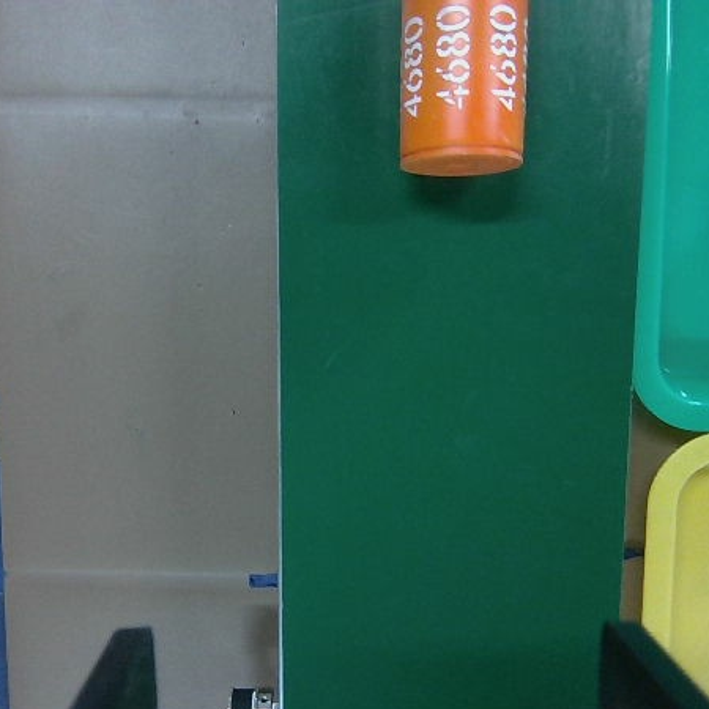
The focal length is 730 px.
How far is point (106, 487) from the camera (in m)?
0.387
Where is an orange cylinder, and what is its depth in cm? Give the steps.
Pixel: (462, 48)
Opposite edges: (400, 88), (525, 88)
Size in the image = 525 - 400 = 125 px
True size ≈ 4.5 cm
Distance = focal length * true size / size in the image = 730 * 4.5 / 125 = 26.3 cm
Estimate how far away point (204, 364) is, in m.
0.378
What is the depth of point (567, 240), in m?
0.297
